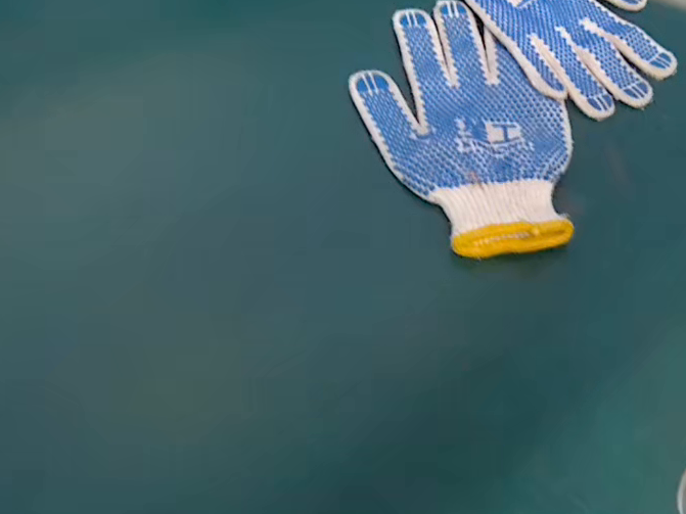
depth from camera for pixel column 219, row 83 513 millimeters or so.
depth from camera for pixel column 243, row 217 445 millimeters or so.
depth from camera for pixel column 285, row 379 378 millimeters or so.
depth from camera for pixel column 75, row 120 497 millimeters or so.
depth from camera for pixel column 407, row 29 532 millimeters or so.
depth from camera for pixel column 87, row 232 445 millimeters or so.
